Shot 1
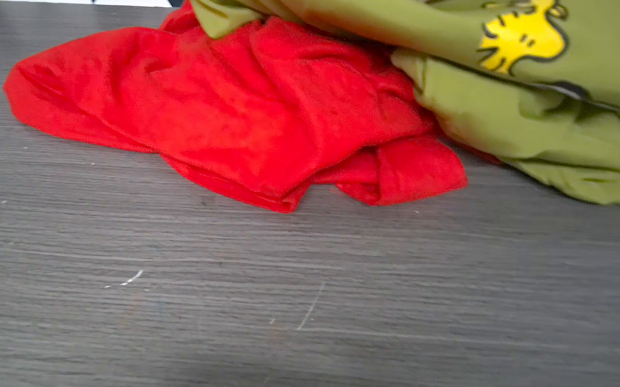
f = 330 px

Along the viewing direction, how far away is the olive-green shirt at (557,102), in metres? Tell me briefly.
It's roughly 0.194 m from the lens.
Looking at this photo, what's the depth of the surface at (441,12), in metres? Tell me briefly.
Looks like 0.173 m.
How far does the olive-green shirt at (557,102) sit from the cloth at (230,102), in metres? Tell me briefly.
Best guess: 0.173 m.
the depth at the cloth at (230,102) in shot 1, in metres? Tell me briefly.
The cloth at (230,102) in shot 1 sits about 0.206 m away.
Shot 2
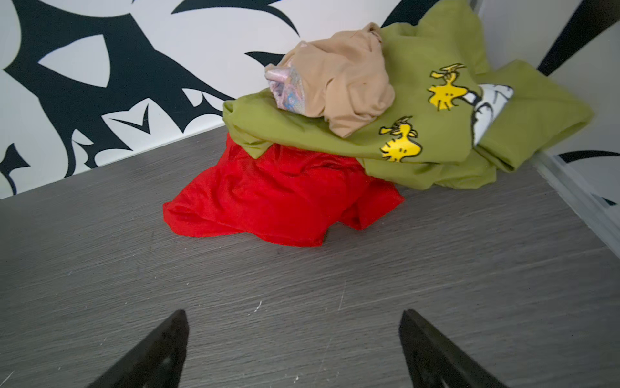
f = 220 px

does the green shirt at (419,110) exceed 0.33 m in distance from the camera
No
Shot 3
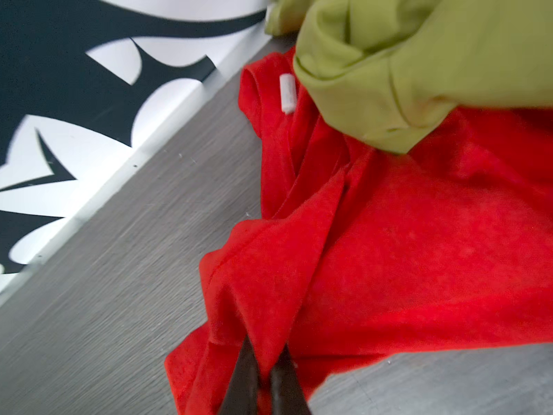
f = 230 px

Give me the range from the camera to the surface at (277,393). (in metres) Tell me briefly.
Around 0.062 m.
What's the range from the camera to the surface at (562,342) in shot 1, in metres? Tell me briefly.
About 0.169 m from the camera.
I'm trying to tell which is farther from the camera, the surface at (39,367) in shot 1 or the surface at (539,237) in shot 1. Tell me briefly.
Looks like the surface at (539,237) in shot 1.
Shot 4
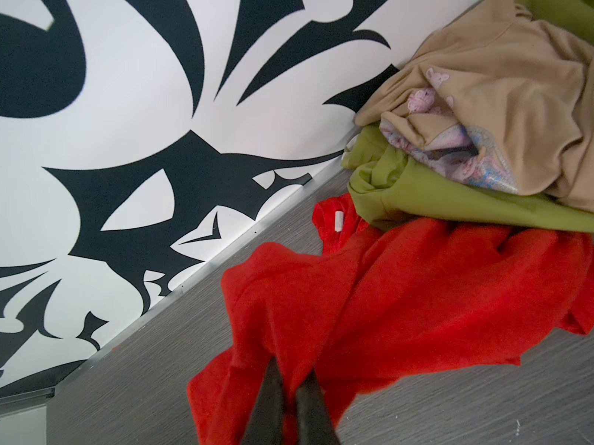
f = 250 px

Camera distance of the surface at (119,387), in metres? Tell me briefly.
About 0.453 m.
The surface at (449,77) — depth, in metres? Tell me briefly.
About 0.218 m from the camera.
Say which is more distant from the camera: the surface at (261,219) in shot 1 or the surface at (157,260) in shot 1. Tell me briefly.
The surface at (261,219) in shot 1 is the farther one.
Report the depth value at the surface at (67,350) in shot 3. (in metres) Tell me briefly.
Maybe 0.236 m.
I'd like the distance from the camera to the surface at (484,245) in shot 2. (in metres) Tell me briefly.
About 0.215 m.
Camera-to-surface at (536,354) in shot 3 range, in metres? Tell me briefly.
About 0.136 m.
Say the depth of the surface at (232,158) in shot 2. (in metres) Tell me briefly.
Estimated at 0.339 m.
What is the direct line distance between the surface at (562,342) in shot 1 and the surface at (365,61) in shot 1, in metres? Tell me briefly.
I get 0.170 m.
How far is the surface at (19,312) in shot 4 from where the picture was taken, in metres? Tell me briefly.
It's about 0.349 m away.
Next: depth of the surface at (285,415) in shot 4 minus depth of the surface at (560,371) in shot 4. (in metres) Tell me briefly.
Looks like -0.157 m.
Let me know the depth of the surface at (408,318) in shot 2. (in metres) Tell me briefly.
That's 0.088 m.
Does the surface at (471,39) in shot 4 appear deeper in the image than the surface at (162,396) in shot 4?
No
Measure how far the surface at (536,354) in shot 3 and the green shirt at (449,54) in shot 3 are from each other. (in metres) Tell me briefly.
Around 0.165 m, point to point.
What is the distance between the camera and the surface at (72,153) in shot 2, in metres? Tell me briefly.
Approximately 0.465 m.
